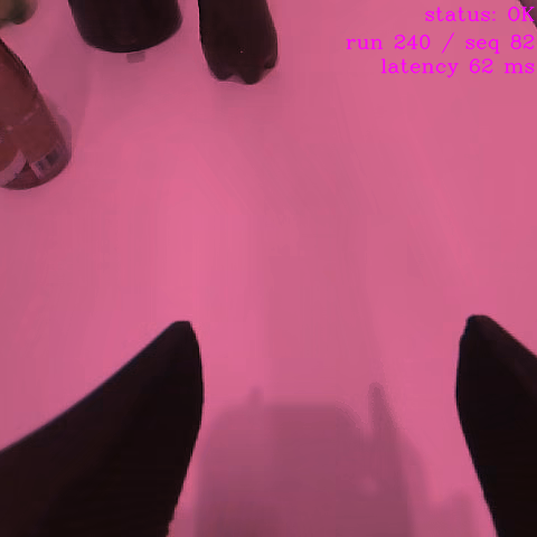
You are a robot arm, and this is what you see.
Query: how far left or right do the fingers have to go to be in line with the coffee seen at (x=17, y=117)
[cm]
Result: Left by 18.3 cm
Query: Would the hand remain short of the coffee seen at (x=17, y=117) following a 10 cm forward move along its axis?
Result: Yes
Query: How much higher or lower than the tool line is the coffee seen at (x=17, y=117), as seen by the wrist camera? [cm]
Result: Up by 0.8 cm
